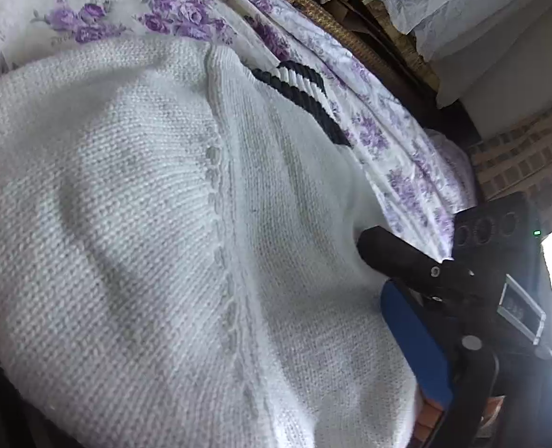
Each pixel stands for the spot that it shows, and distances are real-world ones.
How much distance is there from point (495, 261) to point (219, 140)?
0.644 ft

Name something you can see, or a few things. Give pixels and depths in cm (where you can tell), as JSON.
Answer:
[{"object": "black-and-white striped hem", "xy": [305, 98]}, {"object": "folded white knit sweater", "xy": [153, 250], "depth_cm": 7.0}]

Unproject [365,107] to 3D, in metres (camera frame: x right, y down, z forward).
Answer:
(0.104, -0.132, 0.307)

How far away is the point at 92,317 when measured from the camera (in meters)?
0.055

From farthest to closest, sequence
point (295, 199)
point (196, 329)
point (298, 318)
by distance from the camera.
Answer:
1. point (295, 199)
2. point (298, 318)
3. point (196, 329)

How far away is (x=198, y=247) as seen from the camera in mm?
80

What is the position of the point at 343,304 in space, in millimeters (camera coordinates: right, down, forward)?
(26, 31, 109)

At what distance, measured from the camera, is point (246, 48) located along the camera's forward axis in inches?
7.81

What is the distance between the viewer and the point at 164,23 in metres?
0.152

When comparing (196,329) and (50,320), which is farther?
(196,329)

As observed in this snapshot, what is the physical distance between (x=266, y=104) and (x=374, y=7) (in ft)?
1.623

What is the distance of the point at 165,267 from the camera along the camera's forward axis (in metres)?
0.071

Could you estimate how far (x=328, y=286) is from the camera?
11.0 centimetres

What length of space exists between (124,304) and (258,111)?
0.097m

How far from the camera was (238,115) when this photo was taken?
0.369ft

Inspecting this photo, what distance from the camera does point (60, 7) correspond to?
0.096 metres

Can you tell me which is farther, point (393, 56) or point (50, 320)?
point (393, 56)

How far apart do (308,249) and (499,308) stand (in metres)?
0.089
